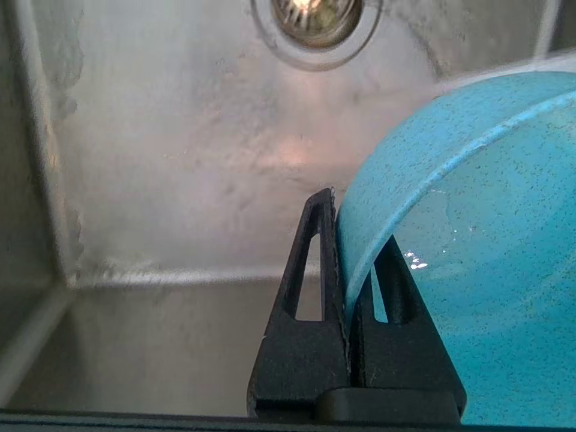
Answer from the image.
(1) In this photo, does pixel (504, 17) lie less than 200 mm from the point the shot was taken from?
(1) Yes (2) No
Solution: 2
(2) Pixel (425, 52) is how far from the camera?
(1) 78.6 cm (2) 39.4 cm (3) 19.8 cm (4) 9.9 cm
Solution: 2
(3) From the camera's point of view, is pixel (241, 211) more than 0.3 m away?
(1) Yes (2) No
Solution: 1
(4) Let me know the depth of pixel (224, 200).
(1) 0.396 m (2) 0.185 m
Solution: 1
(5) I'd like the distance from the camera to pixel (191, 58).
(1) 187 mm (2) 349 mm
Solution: 2
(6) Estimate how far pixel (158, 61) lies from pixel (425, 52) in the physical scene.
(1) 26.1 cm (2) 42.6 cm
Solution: 1
